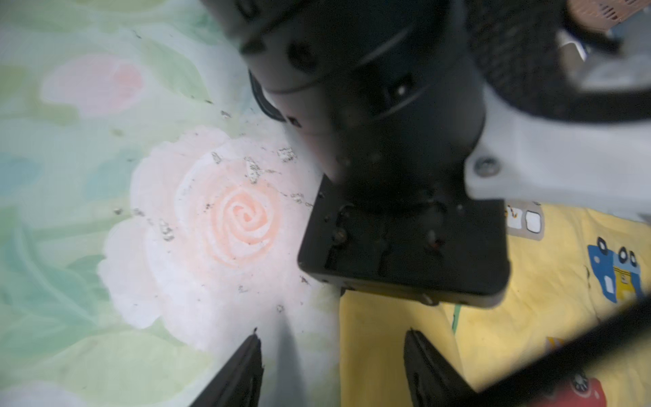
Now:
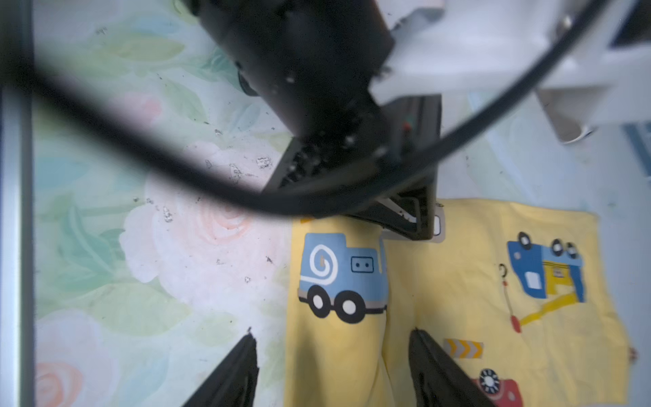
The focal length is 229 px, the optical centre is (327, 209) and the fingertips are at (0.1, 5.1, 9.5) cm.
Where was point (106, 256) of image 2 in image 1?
[80, 297]
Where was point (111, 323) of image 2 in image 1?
[98, 393]
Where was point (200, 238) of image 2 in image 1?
[214, 260]
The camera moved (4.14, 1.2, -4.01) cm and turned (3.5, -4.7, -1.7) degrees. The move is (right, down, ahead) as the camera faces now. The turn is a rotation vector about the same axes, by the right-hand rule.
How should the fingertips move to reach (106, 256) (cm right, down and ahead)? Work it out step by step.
Same point in image 1: (80, 297)
Lens distortion: small
Without the rotation = (80, 297) rotated by (-3.5, 4.7, 1.7) degrees = (110, 299)
Parallax in y = 299 - 256 = 43 px
Pixels from centre = 299 - 209 = 90 px
Depth = (focal length × move down - pixels from centre × move ahead) / parallax = (229 × 1.2 - 90 × (-4.01)) / 43 = (274.8 - (-360.9)) / 43 = 635.7 / 43 = 14.8 cm
Right of the camera ≈ -14.4 cm
Down from the camera ≈ 2.8 cm
From the fingertips = (right, down, depth) - fingertips = (-14.4, 2.8, 14.8) - (0.1, 5.1, 9.5) = (-14.5, -2.3, 5.3) cm
Would closing now pinch that exact spot? no
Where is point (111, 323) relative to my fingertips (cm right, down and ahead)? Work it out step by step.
Same point in image 1: (98, 393)
Lens distortion: small
Without the rotation = (98, 393) rotated by (-3.5, 4.7, 1.7) degrees = (118, 395)
Parallax in y = 395 - 323 = 72 px
Pixels from centre = 395 - 209 = 186 px
Depth = (focal length × move down - pixels from centre × move ahead) / parallax = (229 × 1.2 - 186 × (-4.01)) / 72 = (274.8 - (-745.86)) / 72 = 1020.66 / 72 = 14.2 cm
Right of the camera ≈ -13.5 cm
Down from the camera ≈ 6.6 cm
From the fingertips = (right, down, depth) - fingertips = (-13.5, 6.6, 14.2) - (0.1, 5.1, 9.5) = (-13.6, 1.5, 4.7) cm
Would closing now pinch that exact spot? no
